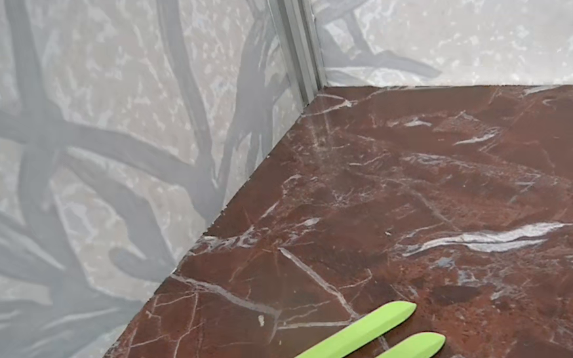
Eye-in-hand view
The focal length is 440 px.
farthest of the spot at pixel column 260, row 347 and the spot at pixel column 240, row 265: the spot at pixel column 240, row 265
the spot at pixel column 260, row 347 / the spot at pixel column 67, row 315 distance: 158 mm
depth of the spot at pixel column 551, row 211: 281 mm
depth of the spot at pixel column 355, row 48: 508 mm
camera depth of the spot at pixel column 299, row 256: 314 mm
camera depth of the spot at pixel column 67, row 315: 322 mm
